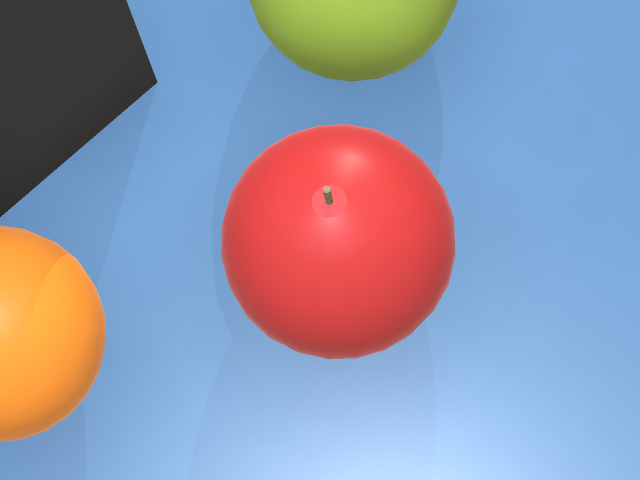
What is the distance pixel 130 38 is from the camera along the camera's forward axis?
0.708 metres

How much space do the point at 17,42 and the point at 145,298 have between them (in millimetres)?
113

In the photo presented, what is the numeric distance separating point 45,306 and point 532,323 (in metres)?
0.173

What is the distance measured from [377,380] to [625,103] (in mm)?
140

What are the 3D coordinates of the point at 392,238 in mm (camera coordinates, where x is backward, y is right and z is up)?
(-644, 24, 0)

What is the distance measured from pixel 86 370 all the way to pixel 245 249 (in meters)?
0.069

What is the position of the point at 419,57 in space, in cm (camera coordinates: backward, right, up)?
(-71.6, 3.6, 6.6)

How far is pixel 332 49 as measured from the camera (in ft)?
2.275

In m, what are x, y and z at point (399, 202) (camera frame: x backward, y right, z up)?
(-0.648, 0.026, 0.012)

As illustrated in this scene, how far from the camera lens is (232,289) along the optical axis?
670 millimetres

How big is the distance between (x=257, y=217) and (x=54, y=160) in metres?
0.115

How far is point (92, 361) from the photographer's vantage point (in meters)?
0.668

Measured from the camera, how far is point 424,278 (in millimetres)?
653

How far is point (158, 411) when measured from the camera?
2.301ft

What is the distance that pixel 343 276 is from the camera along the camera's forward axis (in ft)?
2.103

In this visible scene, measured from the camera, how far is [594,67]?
735 mm

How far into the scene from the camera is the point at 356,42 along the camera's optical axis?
0.690 metres

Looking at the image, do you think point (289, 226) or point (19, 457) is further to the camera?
point (19, 457)

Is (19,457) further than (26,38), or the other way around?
(19,457)

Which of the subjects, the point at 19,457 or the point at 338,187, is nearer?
the point at 338,187

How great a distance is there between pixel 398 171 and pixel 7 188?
0.156 meters
